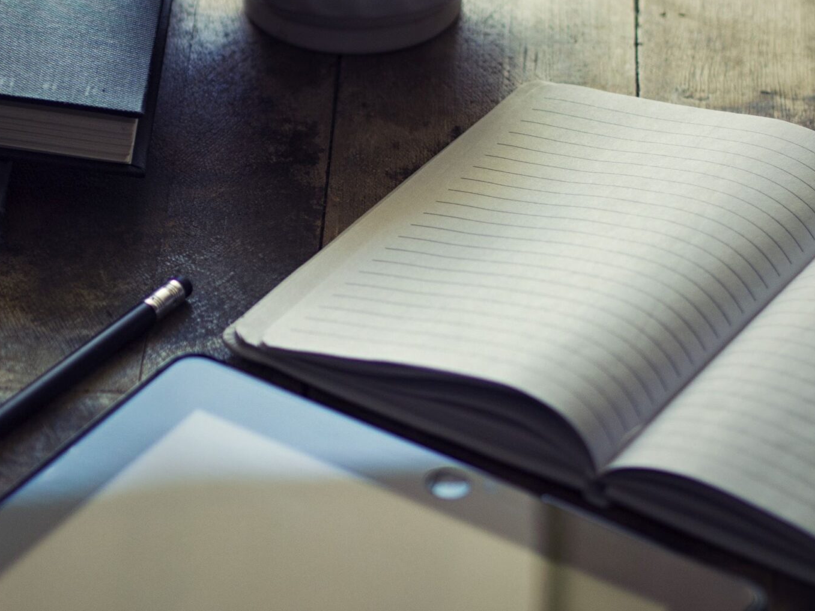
So how long's the cup base seen at (351, 30)? Answer: 3.0 inches
Okay, the cream notebook page seen at (577, 250) versus the cup base seen at (351, 30): which one's closer to the camera? Answer: the cream notebook page
